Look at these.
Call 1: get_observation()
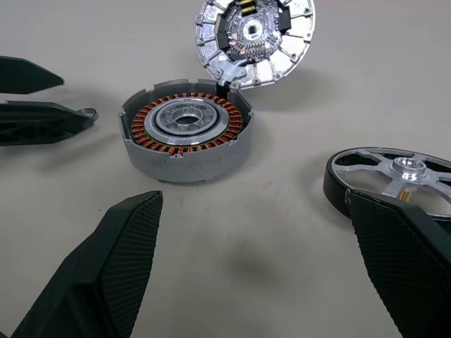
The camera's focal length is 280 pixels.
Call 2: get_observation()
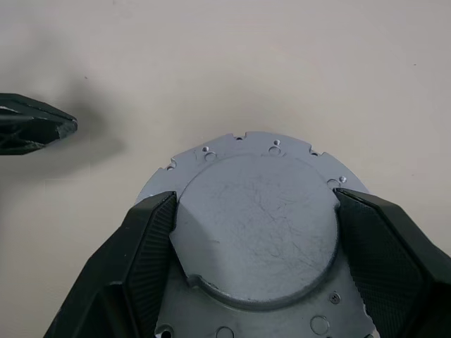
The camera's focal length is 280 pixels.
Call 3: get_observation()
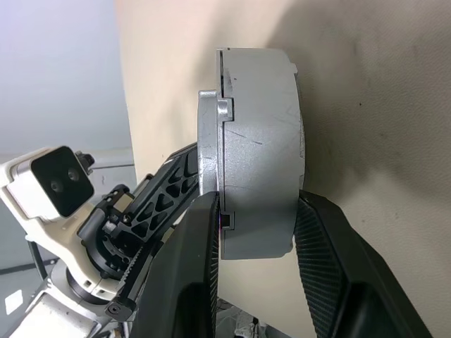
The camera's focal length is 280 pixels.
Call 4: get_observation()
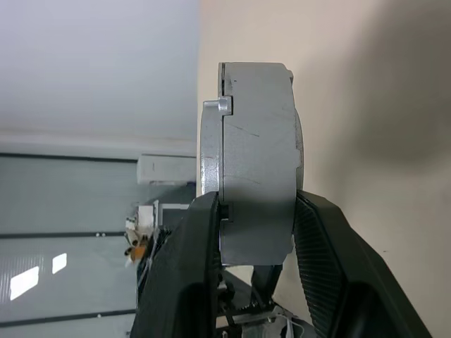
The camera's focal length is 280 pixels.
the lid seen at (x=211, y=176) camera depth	95 mm
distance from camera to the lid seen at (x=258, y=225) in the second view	89 mm
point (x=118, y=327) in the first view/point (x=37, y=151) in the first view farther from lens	Point (x=37, y=151) in the first view
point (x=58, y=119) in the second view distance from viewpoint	151 mm
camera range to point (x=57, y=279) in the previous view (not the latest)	179 mm
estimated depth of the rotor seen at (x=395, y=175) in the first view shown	157 mm
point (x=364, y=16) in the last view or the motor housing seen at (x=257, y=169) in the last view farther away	Point (x=364, y=16) in the last view
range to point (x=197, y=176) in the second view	101 mm
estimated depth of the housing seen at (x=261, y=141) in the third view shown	83 mm
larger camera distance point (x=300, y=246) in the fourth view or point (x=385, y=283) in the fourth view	Point (x=300, y=246) in the fourth view
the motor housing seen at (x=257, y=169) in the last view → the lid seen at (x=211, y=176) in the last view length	17 mm
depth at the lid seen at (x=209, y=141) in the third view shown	97 mm
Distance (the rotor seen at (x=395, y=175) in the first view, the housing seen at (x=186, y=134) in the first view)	128 mm
